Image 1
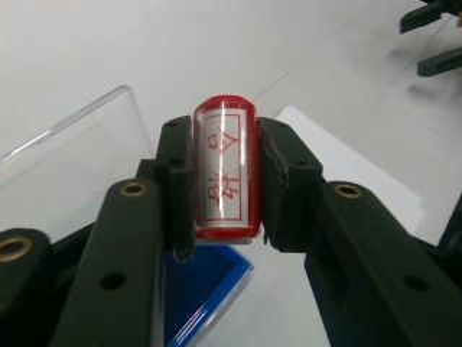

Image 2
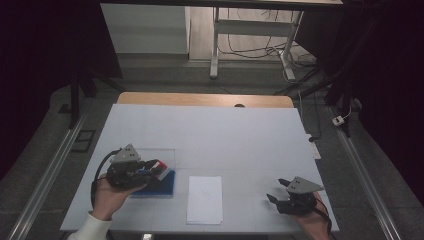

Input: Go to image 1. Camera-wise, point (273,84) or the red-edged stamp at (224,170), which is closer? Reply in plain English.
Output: The nearer one is the red-edged stamp at (224,170).
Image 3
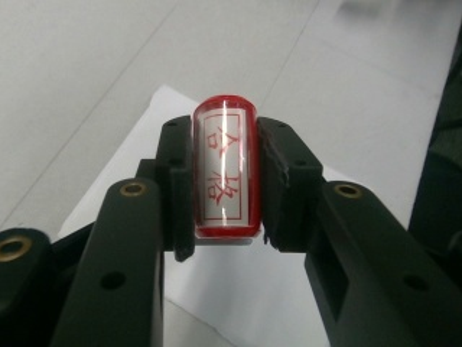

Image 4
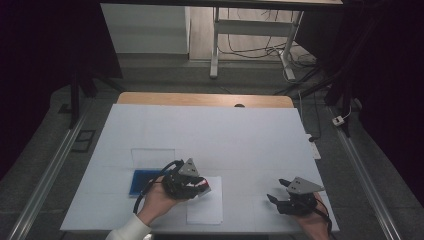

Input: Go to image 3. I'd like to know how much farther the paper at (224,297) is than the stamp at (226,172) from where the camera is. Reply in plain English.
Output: The gap is 57 mm.
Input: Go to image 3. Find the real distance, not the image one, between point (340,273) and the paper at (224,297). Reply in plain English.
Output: About 96 mm.
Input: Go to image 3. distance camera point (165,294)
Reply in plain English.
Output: 156 mm, roughly.
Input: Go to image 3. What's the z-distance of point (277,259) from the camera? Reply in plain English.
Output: Looks like 171 mm.
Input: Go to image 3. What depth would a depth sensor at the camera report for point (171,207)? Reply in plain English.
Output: 87 mm, roughly.
